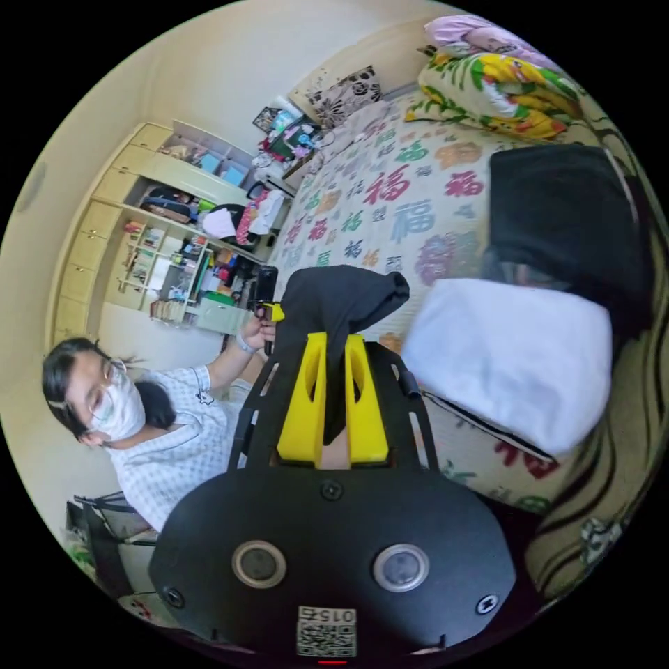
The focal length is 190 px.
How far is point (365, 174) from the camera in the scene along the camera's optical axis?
711 millimetres

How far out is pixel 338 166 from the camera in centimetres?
92.5

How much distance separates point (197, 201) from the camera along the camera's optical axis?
1.876 meters

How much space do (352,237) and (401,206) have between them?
0.686 feet

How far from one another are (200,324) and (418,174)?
8.747ft

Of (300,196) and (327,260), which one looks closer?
(327,260)

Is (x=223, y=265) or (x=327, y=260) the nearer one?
(x=327, y=260)

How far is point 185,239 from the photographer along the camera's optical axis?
2.037 meters

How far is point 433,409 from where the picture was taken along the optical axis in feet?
1.217

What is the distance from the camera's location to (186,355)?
2405mm

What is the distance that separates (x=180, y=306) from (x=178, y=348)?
698mm

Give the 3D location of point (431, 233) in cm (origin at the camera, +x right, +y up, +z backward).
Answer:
(26.6, 28.5, -44.9)

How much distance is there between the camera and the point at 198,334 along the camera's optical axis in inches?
98.14

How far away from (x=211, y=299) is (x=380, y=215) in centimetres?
253.8

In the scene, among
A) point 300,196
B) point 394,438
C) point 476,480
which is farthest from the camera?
point 300,196

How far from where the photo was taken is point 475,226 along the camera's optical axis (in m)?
0.363

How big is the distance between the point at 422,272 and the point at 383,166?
0.602 m

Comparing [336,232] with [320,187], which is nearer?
[336,232]

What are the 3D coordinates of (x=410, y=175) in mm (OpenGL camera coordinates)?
(280, 591, -526)

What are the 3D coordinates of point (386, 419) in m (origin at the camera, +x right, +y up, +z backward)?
(0.020, -0.031, -0.069)

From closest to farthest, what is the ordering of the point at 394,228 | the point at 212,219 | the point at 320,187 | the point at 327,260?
the point at 394,228 < the point at 327,260 < the point at 320,187 < the point at 212,219

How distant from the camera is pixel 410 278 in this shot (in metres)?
0.471

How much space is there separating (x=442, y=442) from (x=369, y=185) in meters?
0.930
